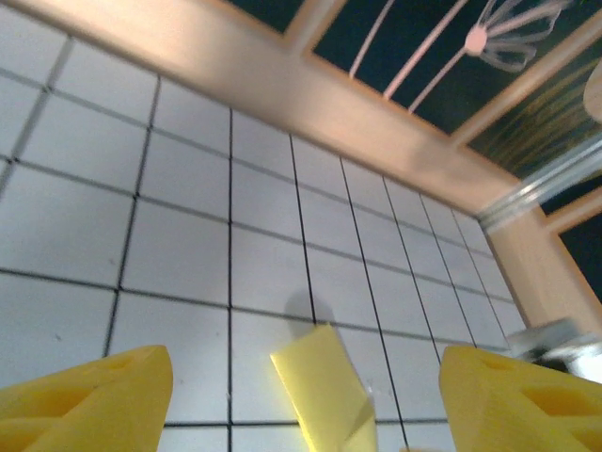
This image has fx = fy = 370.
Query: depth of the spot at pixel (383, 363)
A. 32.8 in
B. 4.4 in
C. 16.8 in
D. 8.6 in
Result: C
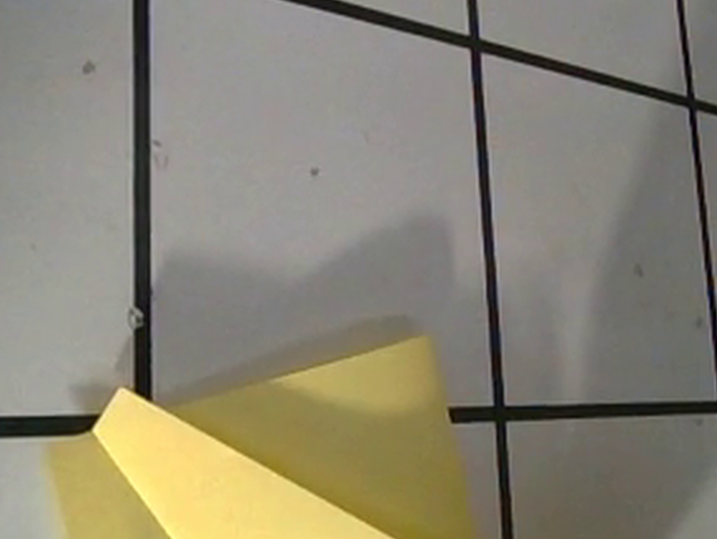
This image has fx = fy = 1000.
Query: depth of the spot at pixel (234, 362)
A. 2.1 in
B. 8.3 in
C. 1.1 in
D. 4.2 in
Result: B
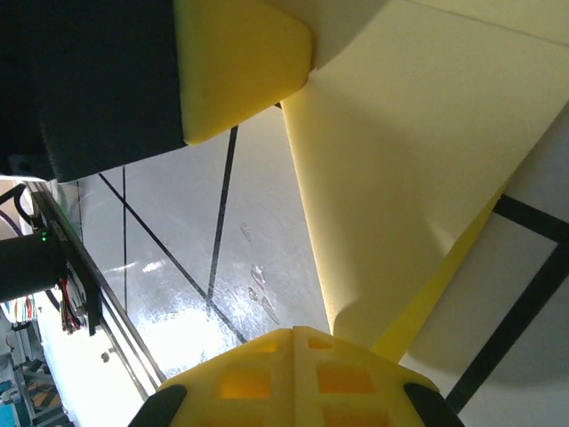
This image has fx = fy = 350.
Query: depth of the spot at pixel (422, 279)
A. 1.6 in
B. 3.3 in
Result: B
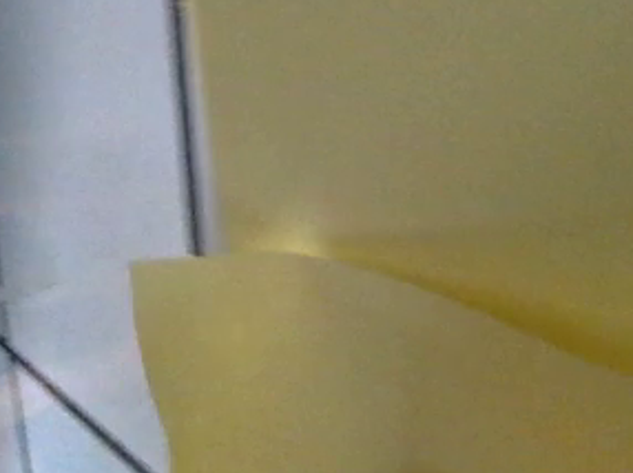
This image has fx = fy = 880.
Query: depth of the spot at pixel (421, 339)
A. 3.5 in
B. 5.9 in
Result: A
